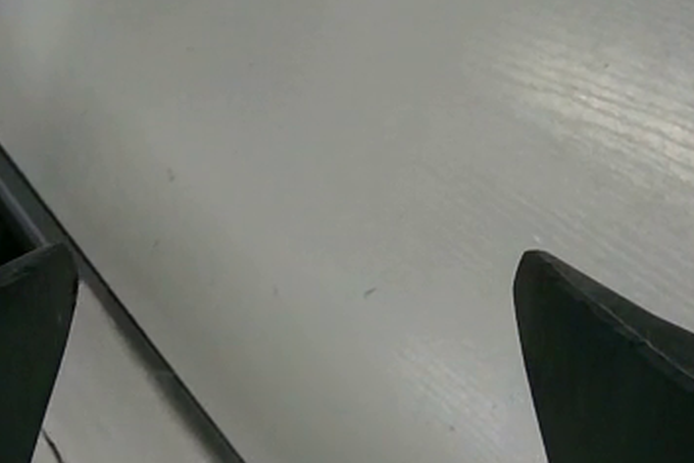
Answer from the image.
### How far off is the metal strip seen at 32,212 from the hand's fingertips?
44.1 cm

